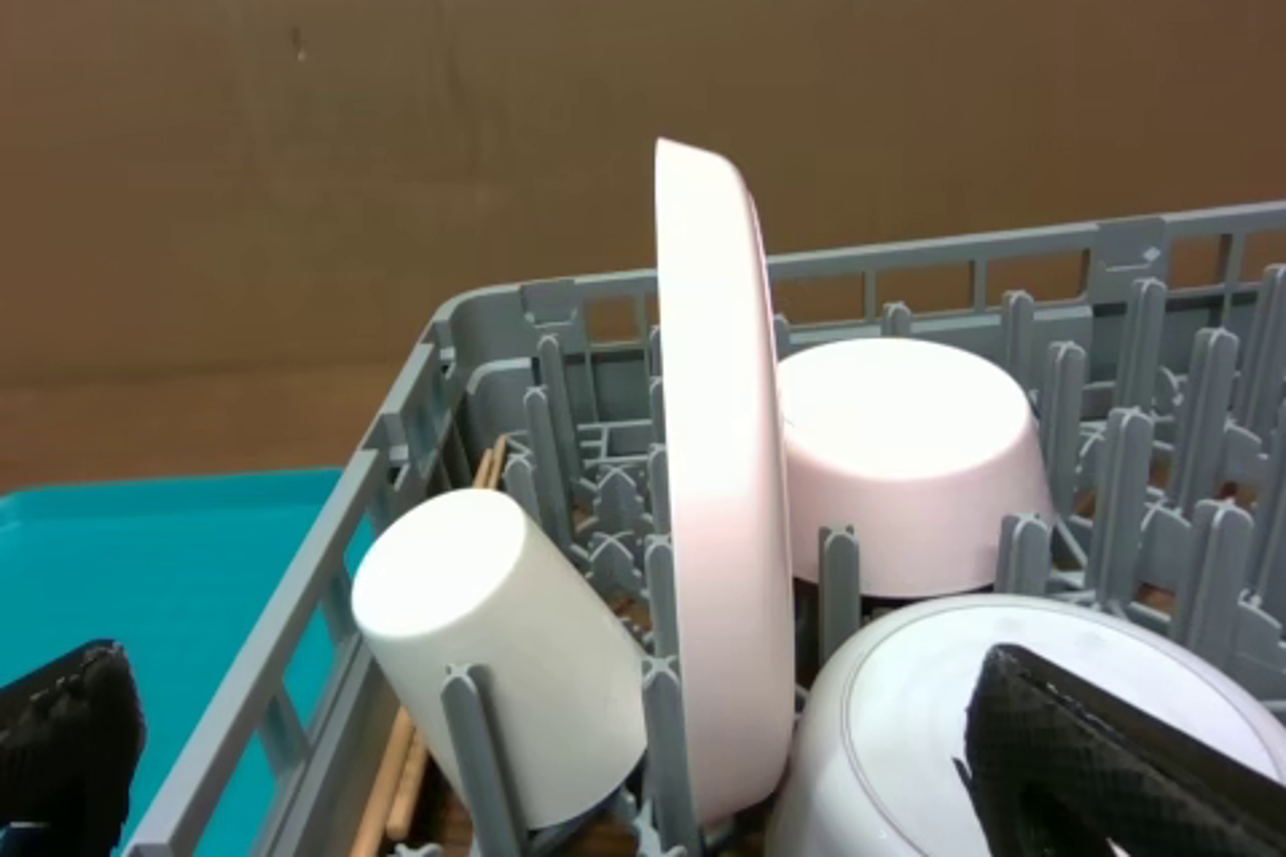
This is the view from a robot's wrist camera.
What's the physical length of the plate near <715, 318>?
144 millimetres
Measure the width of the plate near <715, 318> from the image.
23 millimetres
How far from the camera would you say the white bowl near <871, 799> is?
171 millimetres
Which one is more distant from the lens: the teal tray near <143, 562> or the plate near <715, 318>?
the teal tray
